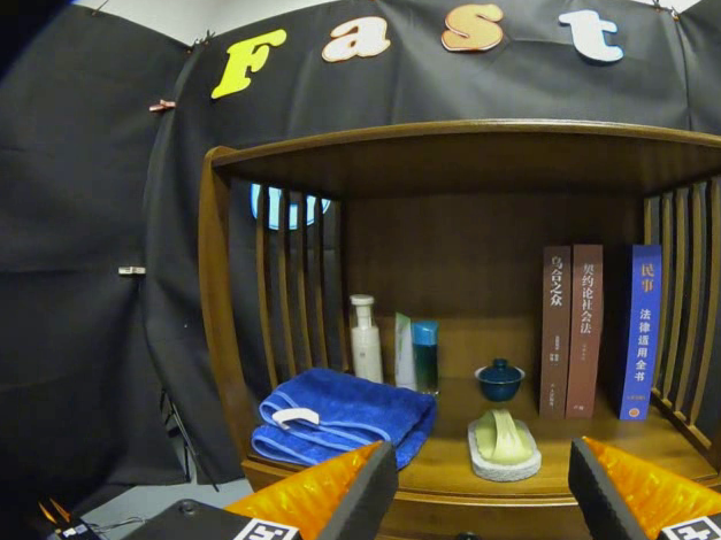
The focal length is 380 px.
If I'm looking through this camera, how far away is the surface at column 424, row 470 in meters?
About 0.349 m

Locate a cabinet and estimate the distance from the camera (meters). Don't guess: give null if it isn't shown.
column 484, row 328, 0.609 m

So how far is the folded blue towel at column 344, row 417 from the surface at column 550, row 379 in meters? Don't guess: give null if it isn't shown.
About 0.269 m

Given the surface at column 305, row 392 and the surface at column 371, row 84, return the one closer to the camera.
The surface at column 305, row 392

